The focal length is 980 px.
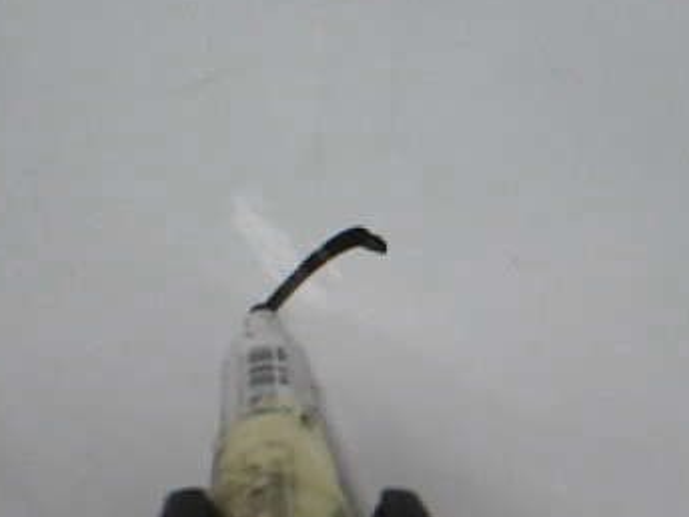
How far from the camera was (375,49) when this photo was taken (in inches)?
8.04

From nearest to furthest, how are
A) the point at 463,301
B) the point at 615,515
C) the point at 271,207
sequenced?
the point at 615,515
the point at 463,301
the point at 271,207

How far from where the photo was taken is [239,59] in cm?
21.6

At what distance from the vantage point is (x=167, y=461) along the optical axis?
19.4 cm

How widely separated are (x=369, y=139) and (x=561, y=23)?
0.138 ft

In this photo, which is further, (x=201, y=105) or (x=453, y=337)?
(x=201, y=105)

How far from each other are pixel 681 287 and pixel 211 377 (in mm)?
90

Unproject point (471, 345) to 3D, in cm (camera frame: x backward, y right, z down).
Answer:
(-17.5, 2.3, 1.6)

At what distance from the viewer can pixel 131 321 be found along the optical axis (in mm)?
206

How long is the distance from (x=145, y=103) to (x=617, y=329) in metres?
0.116

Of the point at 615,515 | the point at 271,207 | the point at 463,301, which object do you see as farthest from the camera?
the point at 271,207

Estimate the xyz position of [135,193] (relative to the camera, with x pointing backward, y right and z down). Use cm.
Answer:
(-21.5, -4.6, -1.4)

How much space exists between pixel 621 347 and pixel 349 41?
0.282ft

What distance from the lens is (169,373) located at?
19.9 centimetres

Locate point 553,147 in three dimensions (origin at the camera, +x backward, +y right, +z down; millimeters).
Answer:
(-183, 38, -20)

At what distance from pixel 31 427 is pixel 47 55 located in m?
0.091

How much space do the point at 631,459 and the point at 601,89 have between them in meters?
0.068

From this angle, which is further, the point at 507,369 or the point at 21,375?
the point at 21,375

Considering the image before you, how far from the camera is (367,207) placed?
0.192 m

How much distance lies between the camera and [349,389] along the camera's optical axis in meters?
0.182

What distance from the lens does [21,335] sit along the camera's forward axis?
21.8 centimetres

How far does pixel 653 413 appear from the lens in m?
0.161

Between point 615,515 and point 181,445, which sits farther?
point 181,445
